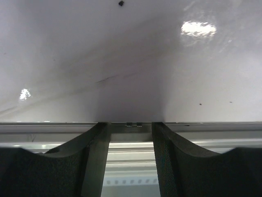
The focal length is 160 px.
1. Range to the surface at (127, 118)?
approximately 11.4 cm
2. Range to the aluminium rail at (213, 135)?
approximately 13.9 cm
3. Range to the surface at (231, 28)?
approximately 7.0 cm
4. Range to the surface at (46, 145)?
approximately 13.6 cm
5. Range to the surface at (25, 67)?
approximately 7.9 cm
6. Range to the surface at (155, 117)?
approximately 11.4 cm
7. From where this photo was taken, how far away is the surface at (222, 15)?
approximately 6.5 cm
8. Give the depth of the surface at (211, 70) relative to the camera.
approximately 8.5 cm
